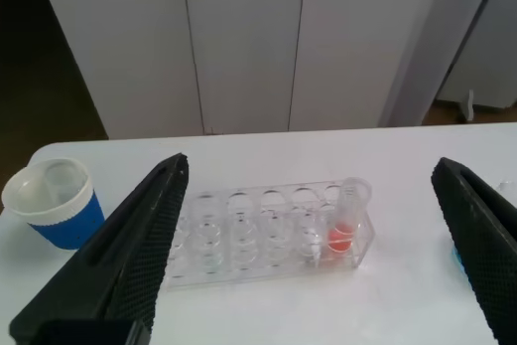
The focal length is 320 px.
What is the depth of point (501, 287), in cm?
8.2
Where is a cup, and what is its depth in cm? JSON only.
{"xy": [49, 194], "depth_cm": 33.6}
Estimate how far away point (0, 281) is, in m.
0.347
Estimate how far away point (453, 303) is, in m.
0.364
